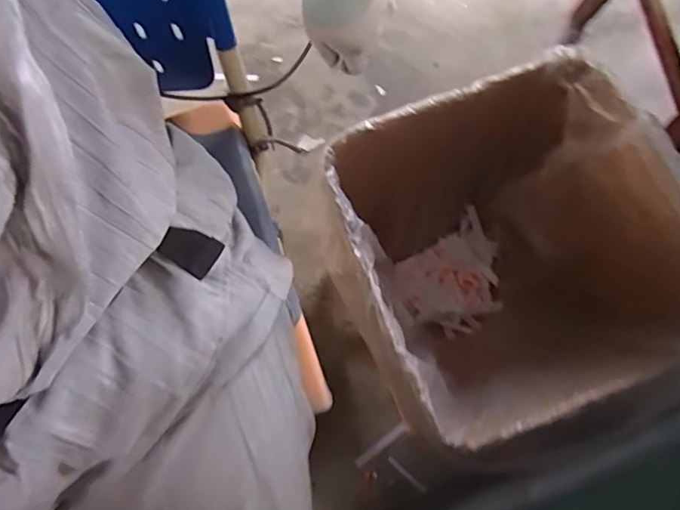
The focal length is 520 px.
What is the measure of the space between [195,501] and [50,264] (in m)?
0.222

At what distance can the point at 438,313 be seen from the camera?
0.948 metres

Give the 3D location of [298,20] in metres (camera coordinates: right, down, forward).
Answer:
(-0.099, -0.552, 1.204)

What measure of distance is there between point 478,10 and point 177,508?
47.92 inches

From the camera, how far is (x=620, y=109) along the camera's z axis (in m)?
0.606

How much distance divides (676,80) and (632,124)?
0.361 meters

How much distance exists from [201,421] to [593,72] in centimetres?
57.8

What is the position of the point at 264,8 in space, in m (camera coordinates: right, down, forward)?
(-0.186, -0.601, 1.243)

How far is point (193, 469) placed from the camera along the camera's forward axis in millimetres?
379

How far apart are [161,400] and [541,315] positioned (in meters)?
0.643

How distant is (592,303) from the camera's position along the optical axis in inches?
29.08

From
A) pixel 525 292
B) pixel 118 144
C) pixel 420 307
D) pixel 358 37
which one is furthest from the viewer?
pixel 420 307

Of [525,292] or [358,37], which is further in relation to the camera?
[525,292]

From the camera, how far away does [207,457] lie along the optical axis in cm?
37.9

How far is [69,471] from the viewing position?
1.085 ft

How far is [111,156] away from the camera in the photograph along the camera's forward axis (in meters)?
0.281

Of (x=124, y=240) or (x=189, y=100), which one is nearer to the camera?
(x=124, y=240)

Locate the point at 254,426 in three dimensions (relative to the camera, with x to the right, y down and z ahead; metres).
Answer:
(-0.066, 0.131, 0.402)

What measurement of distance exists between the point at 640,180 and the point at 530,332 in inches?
12.17

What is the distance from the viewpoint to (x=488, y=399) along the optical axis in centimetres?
58.0

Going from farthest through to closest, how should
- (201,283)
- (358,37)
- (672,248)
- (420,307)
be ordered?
1. (420,307)
2. (672,248)
3. (358,37)
4. (201,283)

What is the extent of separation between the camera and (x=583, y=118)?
63.2cm
